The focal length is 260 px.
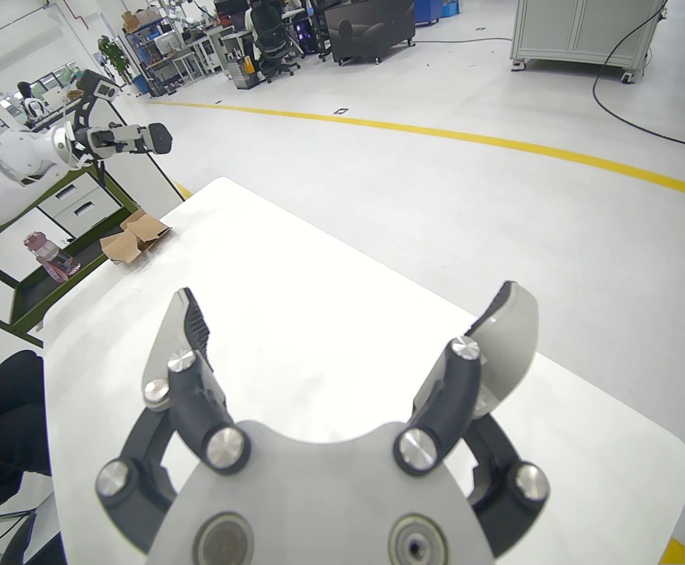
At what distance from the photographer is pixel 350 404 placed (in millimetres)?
300

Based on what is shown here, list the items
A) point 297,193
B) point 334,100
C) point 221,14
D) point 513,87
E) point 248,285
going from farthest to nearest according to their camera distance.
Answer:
1. point 221,14
2. point 334,100
3. point 513,87
4. point 297,193
5. point 248,285

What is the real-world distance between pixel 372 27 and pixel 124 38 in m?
3.430

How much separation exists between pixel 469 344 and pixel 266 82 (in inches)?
154.45

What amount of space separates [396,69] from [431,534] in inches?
129.38

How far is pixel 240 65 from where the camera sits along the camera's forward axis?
2.909 meters

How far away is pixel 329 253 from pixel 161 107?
4336mm

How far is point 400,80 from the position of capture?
7.655 ft

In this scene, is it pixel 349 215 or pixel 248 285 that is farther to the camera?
pixel 349 215

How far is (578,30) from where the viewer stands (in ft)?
5.523

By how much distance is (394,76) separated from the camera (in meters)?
2.424

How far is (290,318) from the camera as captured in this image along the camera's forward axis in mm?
396

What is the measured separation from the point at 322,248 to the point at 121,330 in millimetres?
420

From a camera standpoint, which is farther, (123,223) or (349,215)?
(349,215)

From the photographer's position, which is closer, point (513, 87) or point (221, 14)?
point (513, 87)

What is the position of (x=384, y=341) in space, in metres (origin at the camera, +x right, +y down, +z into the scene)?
(0.063, 0.098, 0.335)

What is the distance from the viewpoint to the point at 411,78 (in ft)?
7.635

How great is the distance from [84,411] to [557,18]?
332.4cm

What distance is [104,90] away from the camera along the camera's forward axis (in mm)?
421

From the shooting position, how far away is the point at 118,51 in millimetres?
3327

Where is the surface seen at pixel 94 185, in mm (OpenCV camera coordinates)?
(-1239, -418, 1237)

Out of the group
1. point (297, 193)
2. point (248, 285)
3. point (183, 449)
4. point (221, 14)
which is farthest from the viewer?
point (221, 14)

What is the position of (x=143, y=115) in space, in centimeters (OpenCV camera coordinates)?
(-260.3, -204.0, 328.0)
